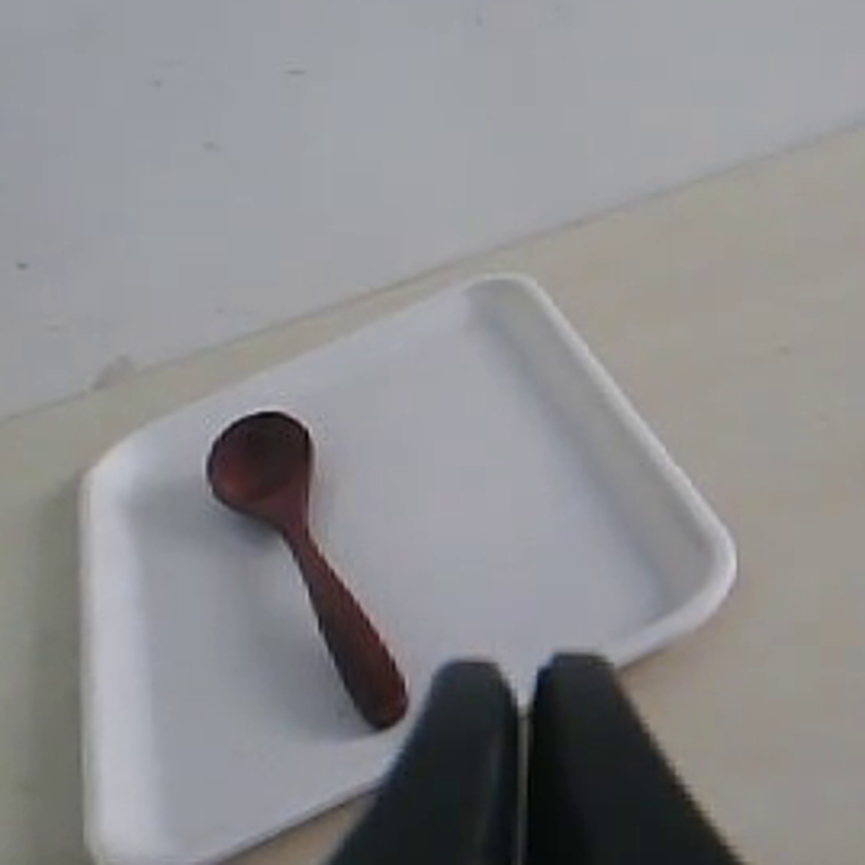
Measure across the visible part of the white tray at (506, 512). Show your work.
Physical size ≈ 19.5 cm
Edge pixels: (85, 691), (640, 421)
Size in the image = sqrt((640 - 85)^2 + (691 - 421)^2) = 617 px
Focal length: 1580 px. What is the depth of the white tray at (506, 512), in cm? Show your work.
Distance = focal length * physical size / size in the image = 1580 * 19.5 / 617 = 49.9 cm
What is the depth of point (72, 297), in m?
0.692
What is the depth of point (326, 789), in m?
0.423
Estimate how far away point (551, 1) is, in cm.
63.8
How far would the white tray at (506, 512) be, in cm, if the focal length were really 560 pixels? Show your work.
Distance = focal length * physical size / size in the image = 560 * 19.5 / 617 = 17.7 cm
